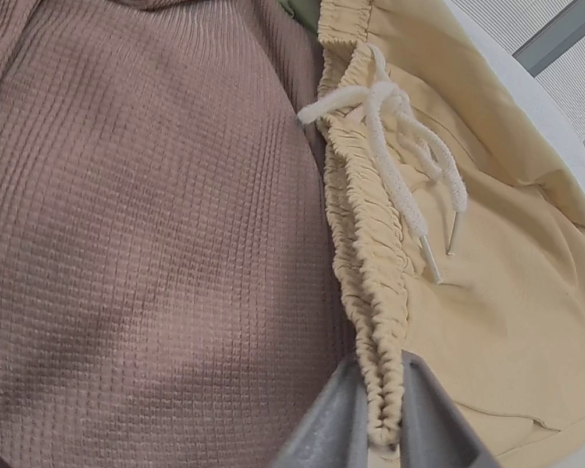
the spot at pixel (133, 144) depth value - 3.3 inches
more remote of the spot at pixel (385, 120) and the spot at pixel (464, 179) - the spot at pixel (464, 179)
the spot at pixel (105, 167) camera distance - 3.1 inches
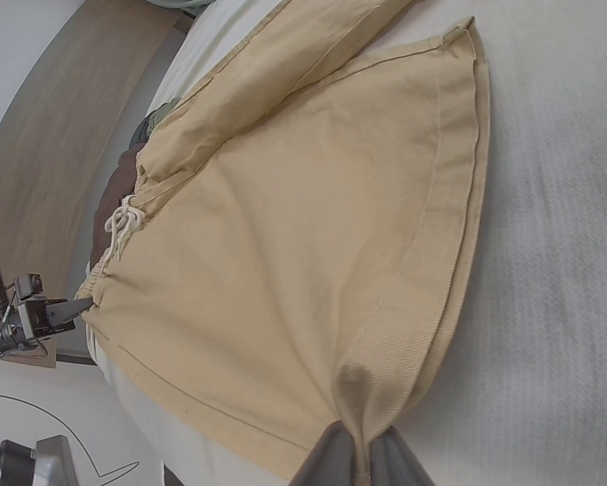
the spot at pixel (570, 206) depth value - 3.0 inches
more remote of the spot at pixel (352, 93) and the spot at pixel (397, 183) - the spot at pixel (352, 93)
the spot at pixel (515, 102) camera distance - 4.0 inches
